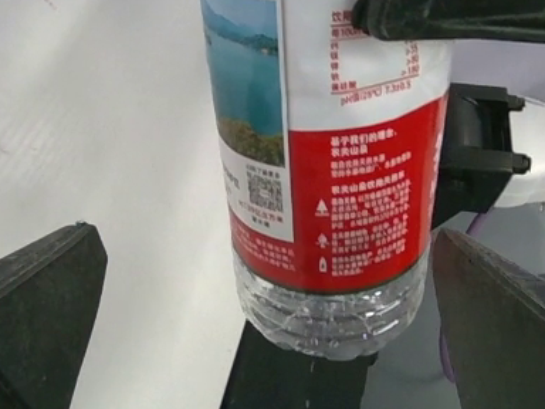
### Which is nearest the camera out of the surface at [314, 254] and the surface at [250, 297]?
the surface at [314, 254]

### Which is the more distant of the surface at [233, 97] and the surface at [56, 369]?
the surface at [233, 97]

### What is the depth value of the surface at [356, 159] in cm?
14.4cm

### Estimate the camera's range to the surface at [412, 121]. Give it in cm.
14.4cm

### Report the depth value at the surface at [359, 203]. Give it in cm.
15.2cm

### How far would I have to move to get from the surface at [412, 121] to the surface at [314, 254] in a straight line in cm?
4.3cm

